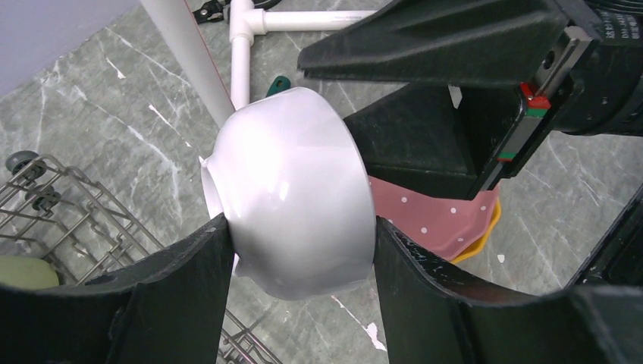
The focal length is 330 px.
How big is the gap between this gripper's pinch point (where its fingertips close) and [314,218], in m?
0.026

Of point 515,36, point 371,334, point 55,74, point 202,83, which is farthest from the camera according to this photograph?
point 55,74

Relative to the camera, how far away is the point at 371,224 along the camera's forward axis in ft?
0.425

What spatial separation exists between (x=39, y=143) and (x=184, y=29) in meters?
0.370

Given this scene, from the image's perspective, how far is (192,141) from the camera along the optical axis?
0.436 m

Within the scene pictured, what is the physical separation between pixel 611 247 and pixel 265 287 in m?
0.448

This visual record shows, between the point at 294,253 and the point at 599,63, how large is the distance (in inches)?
5.48

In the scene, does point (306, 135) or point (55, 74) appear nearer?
point (306, 135)

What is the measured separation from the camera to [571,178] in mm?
416

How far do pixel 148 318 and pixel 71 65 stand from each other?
22.05 inches

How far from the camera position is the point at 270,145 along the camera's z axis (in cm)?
12.8

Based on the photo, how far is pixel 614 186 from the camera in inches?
16.24

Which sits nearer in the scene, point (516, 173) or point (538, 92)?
point (538, 92)

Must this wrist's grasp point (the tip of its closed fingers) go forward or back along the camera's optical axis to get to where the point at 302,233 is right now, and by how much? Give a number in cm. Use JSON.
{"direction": "back", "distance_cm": 2.5}

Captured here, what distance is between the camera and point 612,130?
152 mm

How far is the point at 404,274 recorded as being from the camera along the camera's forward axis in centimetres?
9.5

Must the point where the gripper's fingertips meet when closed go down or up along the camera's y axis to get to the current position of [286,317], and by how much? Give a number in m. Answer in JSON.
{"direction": "down", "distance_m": 0.134}

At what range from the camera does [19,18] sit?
1.367 feet

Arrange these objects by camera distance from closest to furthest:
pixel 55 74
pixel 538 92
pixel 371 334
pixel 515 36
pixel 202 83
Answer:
1. pixel 515 36
2. pixel 538 92
3. pixel 202 83
4. pixel 371 334
5. pixel 55 74

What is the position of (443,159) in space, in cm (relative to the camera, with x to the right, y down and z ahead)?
(5.5, -1.1, 14.7)

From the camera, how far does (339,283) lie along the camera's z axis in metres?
0.140

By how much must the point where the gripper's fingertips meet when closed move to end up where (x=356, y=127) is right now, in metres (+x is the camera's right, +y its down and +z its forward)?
(0.022, -0.044, 0.003)

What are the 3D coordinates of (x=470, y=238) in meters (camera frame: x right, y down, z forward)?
(0.168, 0.061, 0.366)

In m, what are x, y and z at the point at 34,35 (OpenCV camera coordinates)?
(-0.387, -0.201, 0.438)

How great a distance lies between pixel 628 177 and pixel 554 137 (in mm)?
101

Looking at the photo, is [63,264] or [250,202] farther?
[63,264]

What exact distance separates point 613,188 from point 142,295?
53.6cm
